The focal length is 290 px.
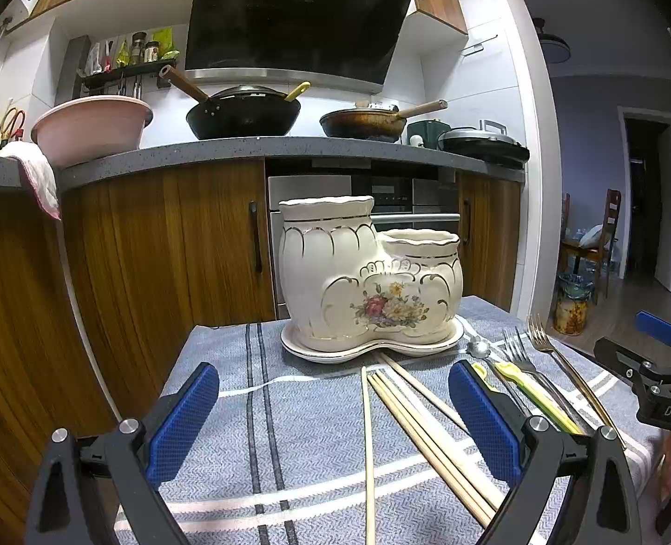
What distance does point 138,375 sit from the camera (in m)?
0.520

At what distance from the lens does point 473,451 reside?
0.147 meters

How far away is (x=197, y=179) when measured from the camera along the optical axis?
1.658ft

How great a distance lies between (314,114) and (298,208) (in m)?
1.115

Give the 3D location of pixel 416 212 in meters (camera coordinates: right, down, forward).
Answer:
(0.223, -0.169, 0.763)

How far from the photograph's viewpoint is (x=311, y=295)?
0.232 m

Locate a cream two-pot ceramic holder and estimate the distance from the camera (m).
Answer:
[367,284], 0.234 m

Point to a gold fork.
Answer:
(578, 378)

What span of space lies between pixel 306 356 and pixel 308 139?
18.95 inches

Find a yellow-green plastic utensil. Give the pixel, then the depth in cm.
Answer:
(535, 396), 18.1 cm

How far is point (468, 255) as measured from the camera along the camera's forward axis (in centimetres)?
89.6

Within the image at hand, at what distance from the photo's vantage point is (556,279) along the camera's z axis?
1250mm

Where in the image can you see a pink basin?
(91, 126)

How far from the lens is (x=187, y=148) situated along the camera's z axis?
1.513 ft

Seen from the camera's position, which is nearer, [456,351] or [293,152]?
[456,351]

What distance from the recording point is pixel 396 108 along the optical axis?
1.273 m

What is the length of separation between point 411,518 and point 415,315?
0.545ft

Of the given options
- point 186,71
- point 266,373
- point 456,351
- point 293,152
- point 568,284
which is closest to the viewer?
point 266,373

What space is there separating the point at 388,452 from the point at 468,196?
2.877ft

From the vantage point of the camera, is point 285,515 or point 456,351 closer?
point 285,515

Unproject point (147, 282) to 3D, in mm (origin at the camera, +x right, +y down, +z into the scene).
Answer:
(-389, 15, 500)
